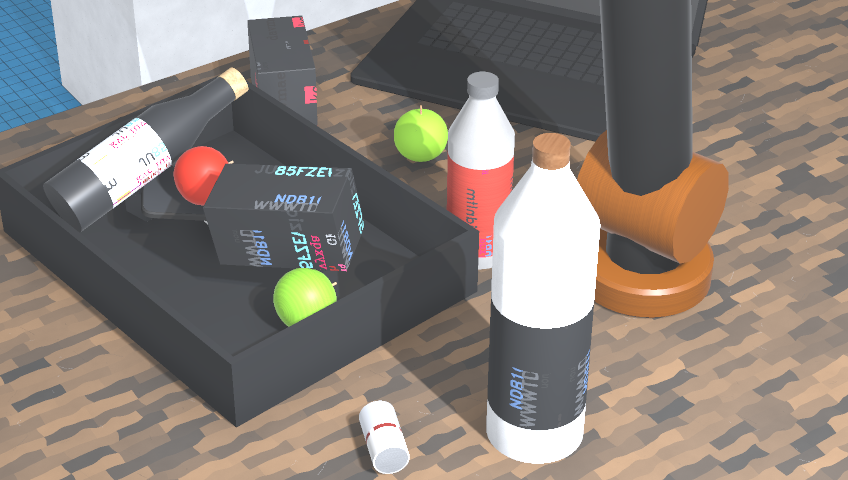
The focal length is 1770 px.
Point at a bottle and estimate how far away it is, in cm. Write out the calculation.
Location: (542, 309)
Opposite edges: (491, 294), (593, 301)
Size in the image = √((593 − 491)² + (301 − 294)²) = 102 px
True size ≈ 8.5 cm
Depth = focal length × true size ÷ size in the image = 1770 × 8.5 ÷ 102 = 147.5 cm
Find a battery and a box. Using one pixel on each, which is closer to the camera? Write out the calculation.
Battery: at (384, 437), depth ≈ 154.3 cm
Box: at (284, 63), depth ≈ 196.0 cm
Compare the depths: 154.3 < 196.0
Closer: battery
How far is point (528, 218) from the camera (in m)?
1.426
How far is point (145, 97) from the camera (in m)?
2.048
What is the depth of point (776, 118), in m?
2.020
